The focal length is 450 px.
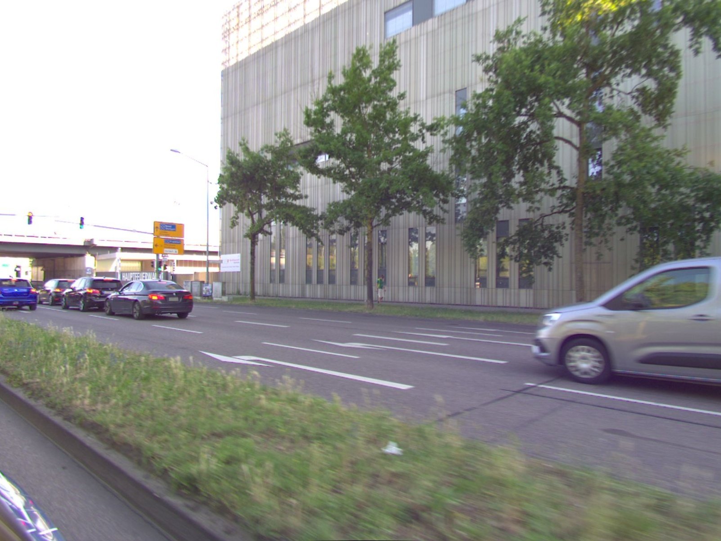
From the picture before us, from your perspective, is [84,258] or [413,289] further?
[84,258]

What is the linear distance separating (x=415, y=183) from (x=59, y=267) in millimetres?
77301

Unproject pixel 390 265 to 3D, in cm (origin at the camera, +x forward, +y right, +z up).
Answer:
(2982, 205, 30)

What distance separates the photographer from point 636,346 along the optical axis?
19.5 feet

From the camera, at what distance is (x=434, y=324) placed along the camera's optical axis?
17291 mm

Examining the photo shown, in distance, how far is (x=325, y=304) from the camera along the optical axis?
93.9 feet

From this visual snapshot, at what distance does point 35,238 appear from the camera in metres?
64.6

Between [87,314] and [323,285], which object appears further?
[323,285]

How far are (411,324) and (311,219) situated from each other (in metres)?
14.1

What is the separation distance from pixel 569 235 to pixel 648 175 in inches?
282

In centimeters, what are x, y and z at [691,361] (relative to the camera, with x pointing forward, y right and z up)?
(542, 404, -108)

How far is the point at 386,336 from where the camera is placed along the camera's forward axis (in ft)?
40.6

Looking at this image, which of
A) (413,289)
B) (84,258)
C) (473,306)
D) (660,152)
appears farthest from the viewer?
(84,258)

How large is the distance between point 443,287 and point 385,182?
10.3 metres

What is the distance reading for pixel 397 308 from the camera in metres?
24.4

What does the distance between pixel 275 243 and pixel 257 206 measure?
9.04 m

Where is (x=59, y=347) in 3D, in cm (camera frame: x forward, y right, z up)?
(743, -490, -122)

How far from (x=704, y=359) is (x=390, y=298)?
24525mm

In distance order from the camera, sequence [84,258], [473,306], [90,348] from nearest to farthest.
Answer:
[90,348] → [473,306] → [84,258]

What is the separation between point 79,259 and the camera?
69537mm

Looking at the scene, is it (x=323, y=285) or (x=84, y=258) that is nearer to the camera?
(x=323, y=285)

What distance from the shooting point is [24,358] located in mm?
7036

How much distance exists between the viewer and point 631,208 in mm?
17196
